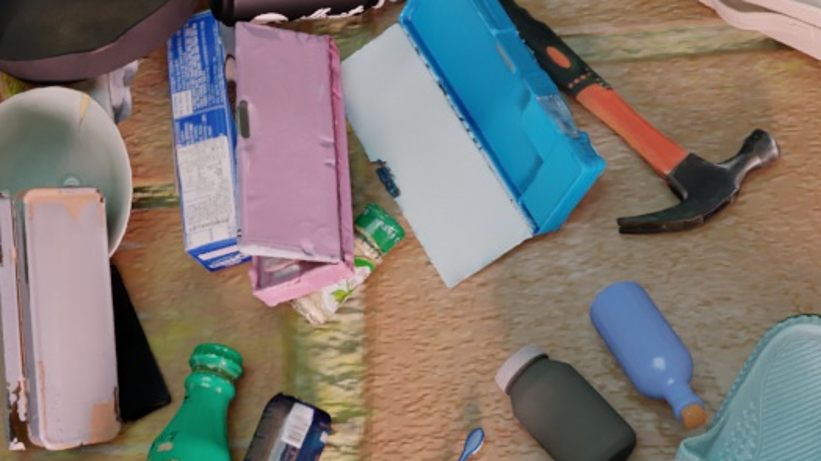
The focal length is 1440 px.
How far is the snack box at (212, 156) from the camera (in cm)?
125.0
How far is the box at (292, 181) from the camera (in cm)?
117.9
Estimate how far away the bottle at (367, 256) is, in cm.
118.7
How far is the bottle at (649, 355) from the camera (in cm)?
106.9
